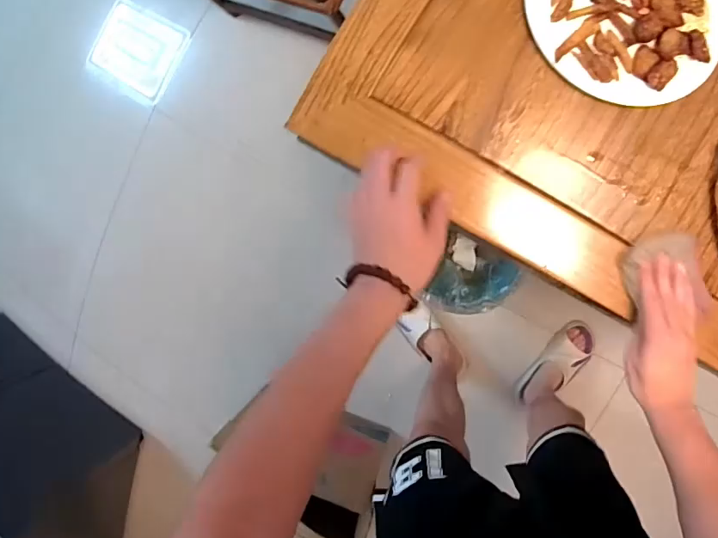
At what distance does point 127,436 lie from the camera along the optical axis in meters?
1.680

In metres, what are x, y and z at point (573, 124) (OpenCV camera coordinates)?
(0.233, -0.163, 0.539)

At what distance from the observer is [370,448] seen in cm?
124.8

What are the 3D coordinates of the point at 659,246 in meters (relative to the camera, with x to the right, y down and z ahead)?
(0.330, -0.025, 0.518)

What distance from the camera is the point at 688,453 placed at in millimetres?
417

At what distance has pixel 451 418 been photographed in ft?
3.512

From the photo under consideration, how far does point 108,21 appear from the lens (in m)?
3.890

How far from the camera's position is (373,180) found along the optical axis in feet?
1.763

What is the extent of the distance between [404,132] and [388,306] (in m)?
0.212

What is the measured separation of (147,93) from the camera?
349.3 centimetres

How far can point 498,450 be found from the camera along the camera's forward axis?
1.505 metres

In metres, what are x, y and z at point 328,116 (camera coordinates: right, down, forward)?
(-0.040, -0.170, 0.585)

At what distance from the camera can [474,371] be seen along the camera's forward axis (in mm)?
1420
